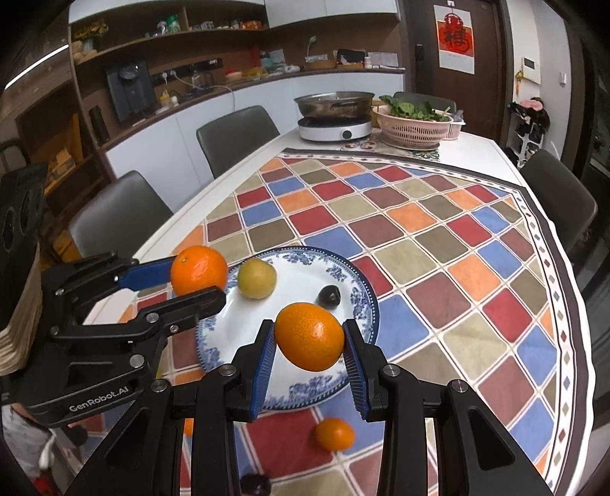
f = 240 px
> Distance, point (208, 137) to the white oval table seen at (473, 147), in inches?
~37.1 in
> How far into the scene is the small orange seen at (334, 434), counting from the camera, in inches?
~6.1 in
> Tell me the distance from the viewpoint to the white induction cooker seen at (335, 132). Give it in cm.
~60.4 cm
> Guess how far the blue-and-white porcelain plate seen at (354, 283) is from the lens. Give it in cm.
~27.5 cm
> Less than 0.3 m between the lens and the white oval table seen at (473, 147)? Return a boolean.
false
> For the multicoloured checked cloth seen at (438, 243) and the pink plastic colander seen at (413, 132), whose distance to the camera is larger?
the pink plastic colander
